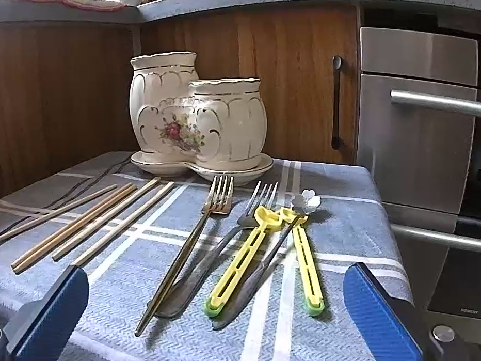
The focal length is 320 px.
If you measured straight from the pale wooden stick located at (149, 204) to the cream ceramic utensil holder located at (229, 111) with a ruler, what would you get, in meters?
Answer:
Just about 0.125 meters.
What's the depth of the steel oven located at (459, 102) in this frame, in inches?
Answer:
I'd say 13.3 inches.
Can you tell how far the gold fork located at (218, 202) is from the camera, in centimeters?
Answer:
31.7 centimeters or so.
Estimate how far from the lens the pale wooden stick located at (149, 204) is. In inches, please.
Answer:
About 12.4 inches.
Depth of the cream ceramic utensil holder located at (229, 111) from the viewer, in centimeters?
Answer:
Depth: 31.9 centimeters.
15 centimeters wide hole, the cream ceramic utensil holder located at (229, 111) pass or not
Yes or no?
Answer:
yes
